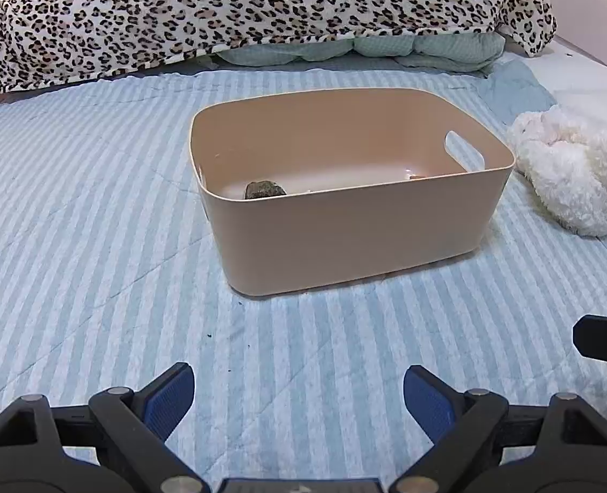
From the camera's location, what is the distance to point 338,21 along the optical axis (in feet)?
2.37

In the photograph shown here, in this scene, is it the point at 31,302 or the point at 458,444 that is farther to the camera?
the point at 31,302

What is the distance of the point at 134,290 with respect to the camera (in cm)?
34.8

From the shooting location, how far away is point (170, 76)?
734 mm

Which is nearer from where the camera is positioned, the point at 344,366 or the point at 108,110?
the point at 344,366

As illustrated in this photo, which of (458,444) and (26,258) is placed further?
(26,258)

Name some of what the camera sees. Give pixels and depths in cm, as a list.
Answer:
- beige plastic bin (353, 239): 31.8 cm
- white fluffy plush (573, 186): 40.2 cm

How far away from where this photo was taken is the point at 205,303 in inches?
13.51

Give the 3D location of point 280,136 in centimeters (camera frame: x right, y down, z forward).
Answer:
(-2.7, -12.6, 44.9)

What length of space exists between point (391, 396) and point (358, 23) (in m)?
0.72

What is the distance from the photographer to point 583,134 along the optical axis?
42.3cm

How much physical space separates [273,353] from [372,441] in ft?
0.34

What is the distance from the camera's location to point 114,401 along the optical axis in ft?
0.28

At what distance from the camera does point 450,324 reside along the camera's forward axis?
0.34m

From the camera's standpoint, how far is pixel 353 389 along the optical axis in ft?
0.96

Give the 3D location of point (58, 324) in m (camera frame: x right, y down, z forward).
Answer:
(-0.225, 0.068, 0.314)

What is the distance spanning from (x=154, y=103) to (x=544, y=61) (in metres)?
0.89

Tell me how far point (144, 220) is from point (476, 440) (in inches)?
16.31
